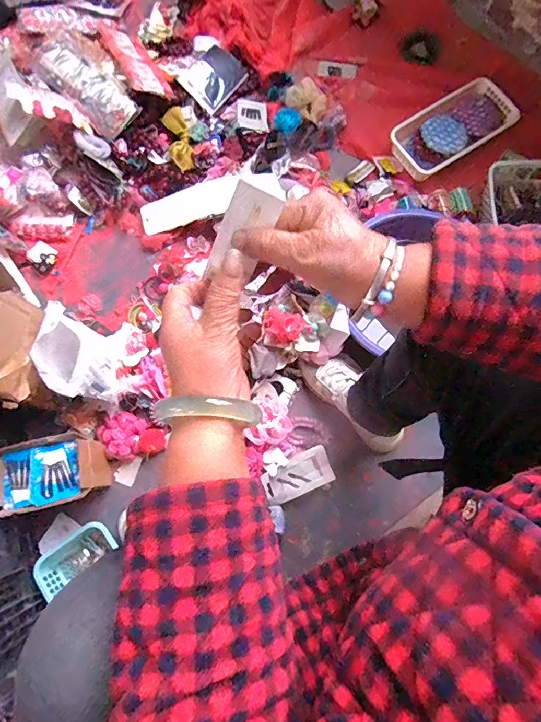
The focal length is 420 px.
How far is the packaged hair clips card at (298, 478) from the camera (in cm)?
73.9
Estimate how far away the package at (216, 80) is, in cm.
93.6
